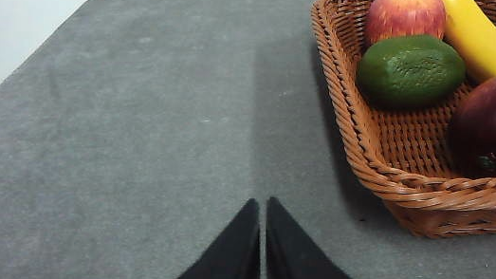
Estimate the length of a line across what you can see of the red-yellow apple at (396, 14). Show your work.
True size ~ 6.6 cm
Opposite edges: (366, 17), (445, 11)
Size in pixels = sqrt((445 - 366)**2 + (17 - 11)**2) = 79 px
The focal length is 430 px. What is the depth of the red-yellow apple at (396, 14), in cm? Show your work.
Distance = focal length * true size / size in pixels = 430 * 6.6 / 79 = 35.9 cm
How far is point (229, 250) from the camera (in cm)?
9.2
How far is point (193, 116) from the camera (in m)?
0.381
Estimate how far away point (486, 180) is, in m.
0.202
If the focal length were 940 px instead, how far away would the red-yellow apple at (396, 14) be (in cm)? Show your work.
Distance = focal length * true size / size in pixels = 940 * 6.6 / 79 = 78.5 cm
